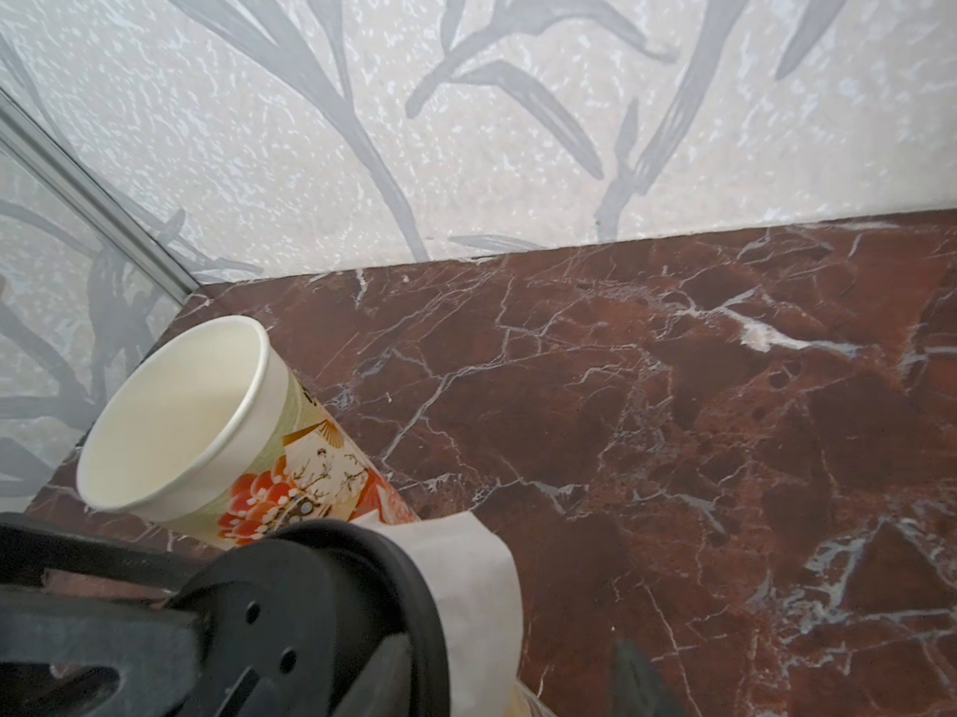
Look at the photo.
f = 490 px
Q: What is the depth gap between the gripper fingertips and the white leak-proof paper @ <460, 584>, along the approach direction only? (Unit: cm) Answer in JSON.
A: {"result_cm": 2.1}
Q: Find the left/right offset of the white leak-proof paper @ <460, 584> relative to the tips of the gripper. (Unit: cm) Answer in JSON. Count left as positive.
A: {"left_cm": 1.1}
